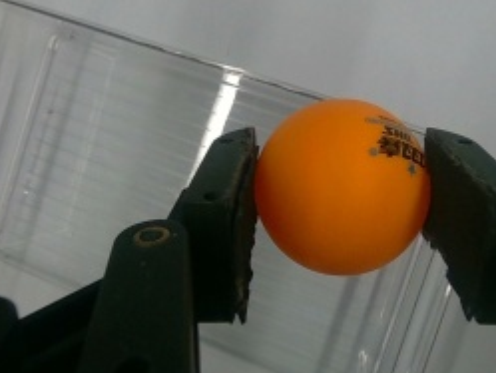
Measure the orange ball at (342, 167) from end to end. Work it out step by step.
Real size ≈ 3.4 cm
Opposite edges: (342, 100), (342, 274)
Size in pixels = 274 - 100 = 174 px
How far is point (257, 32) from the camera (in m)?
0.257
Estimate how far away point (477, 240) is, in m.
0.071
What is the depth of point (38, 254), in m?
0.280
